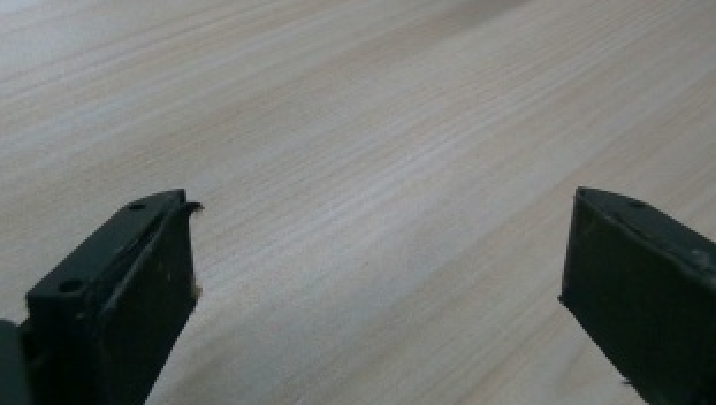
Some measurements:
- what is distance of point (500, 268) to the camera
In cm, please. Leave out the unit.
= 15.0
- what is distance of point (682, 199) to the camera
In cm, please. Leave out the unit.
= 18.1
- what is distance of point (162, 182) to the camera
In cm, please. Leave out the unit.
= 13.5
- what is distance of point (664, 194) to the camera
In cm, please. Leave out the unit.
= 17.9
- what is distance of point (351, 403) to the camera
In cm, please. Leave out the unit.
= 12.2
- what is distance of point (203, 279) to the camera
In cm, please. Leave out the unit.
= 12.7
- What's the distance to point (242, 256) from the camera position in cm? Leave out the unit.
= 13.2
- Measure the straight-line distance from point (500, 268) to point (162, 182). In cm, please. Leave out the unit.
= 10.0
